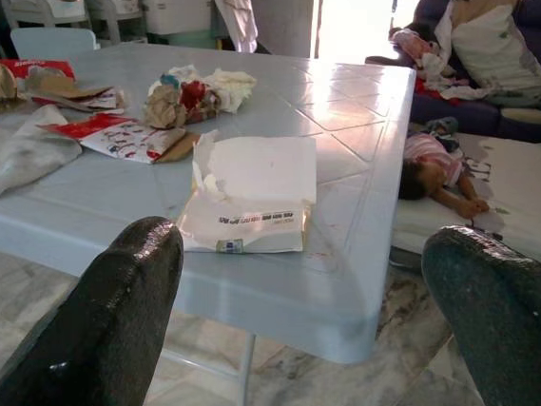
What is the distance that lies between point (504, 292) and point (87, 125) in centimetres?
48.8

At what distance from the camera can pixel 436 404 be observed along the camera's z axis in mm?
957

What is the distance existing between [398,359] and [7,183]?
3.383ft

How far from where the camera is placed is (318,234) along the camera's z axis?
0.31 m

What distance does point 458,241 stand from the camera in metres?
0.09

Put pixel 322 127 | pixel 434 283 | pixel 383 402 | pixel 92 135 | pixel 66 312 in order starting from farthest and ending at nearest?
pixel 383 402 > pixel 322 127 > pixel 92 135 > pixel 434 283 > pixel 66 312

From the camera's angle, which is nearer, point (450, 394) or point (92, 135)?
point (92, 135)

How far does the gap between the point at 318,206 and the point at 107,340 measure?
292 mm

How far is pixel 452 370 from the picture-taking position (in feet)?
3.41

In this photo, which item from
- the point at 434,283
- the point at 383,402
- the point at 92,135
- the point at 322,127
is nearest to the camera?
the point at 434,283

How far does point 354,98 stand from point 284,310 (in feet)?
1.65

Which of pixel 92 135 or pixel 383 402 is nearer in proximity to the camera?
pixel 92 135

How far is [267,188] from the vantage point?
0.35m

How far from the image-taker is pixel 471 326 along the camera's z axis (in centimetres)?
8.3

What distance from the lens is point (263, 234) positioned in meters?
0.28

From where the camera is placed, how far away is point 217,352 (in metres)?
1.08

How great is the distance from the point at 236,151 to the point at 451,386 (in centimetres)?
95.8

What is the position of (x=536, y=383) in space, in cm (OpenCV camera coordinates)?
(4.5, 3.0, 6.4)

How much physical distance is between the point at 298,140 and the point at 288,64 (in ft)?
1.83

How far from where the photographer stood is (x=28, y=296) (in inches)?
48.73

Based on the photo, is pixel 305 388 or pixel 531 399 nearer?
pixel 531 399

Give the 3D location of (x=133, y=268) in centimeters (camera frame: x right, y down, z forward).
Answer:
(-2.6, 1.2, 7.3)

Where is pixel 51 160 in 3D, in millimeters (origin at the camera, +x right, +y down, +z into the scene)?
(-222, -44, 399)
